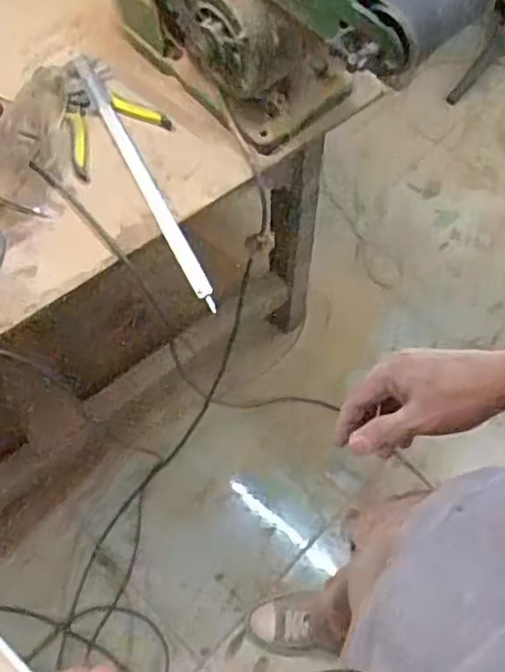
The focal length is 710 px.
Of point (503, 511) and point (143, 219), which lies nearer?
point (503, 511)

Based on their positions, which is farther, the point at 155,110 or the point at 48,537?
the point at 48,537

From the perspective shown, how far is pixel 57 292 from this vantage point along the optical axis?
31.24 inches

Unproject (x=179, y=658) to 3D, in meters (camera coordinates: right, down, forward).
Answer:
(-0.129, 0.562, 1.257)

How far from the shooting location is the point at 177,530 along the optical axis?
4.643 feet

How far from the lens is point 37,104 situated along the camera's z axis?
0.822 metres

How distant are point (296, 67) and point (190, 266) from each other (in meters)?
0.255

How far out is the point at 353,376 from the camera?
1.717 metres

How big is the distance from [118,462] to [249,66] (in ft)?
2.790

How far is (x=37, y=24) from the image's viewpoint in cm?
94.7

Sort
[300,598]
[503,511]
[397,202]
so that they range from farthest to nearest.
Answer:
[397,202] > [300,598] > [503,511]

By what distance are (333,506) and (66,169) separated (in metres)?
0.858

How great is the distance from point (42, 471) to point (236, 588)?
0.417 m

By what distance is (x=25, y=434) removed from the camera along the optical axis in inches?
51.19

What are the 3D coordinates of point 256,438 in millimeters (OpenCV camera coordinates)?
(7, 211, 1482)

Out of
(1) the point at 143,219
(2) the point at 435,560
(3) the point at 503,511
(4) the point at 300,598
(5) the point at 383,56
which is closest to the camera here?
(3) the point at 503,511

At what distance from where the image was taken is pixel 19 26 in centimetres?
95.3

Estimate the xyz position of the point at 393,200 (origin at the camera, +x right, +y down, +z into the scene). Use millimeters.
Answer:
(330, -321, 1684)

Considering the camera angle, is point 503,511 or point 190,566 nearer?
point 503,511

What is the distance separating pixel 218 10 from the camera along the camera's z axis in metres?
0.734

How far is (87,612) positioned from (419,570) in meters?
0.995

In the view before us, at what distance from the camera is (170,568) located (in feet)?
4.397

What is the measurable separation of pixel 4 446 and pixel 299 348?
723mm
